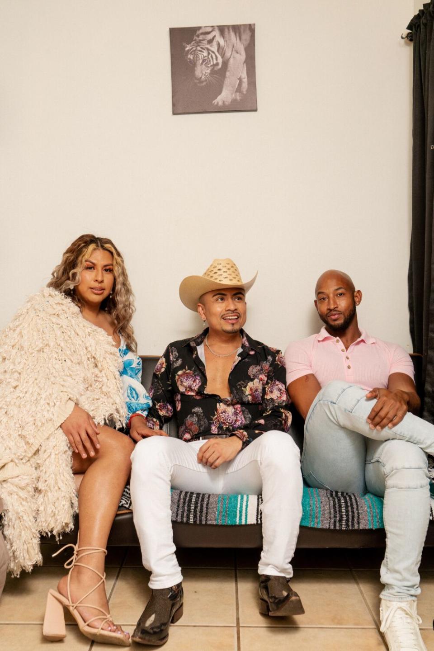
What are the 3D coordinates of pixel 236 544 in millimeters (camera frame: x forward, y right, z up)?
(1871, 65, -727)

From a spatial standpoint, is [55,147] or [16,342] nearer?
[16,342]

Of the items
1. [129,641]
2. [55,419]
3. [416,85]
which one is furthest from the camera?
[416,85]

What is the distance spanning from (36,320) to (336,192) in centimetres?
152

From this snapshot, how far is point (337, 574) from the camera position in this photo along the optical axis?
2.06 metres

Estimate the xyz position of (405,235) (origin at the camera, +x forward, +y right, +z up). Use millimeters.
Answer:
(2717, 910, 436)

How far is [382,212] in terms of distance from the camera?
271cm

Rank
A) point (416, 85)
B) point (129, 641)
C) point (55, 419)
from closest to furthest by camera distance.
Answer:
1. point (129, 641)
2. point (55, 419)
3. point (416, 85)

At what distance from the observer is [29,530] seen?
5.98 ft

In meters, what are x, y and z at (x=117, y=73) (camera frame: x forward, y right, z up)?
(2.72, -0.48, 1.22)

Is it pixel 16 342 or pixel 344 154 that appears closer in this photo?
pixel 16 342

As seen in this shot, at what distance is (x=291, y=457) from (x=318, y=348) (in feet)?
2.42

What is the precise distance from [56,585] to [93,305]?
1101mm

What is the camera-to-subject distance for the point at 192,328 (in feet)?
9.10

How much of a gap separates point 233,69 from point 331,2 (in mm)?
571

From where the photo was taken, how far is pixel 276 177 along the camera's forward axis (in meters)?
2.73

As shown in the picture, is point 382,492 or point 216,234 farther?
point 216,234

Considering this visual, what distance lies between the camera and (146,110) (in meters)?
2.72

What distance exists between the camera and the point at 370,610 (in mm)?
1803

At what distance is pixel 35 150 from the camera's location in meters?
2.74

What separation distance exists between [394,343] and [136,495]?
1.37 metres

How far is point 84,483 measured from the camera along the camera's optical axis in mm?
1870

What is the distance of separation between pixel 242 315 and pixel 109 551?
1108 millimetres
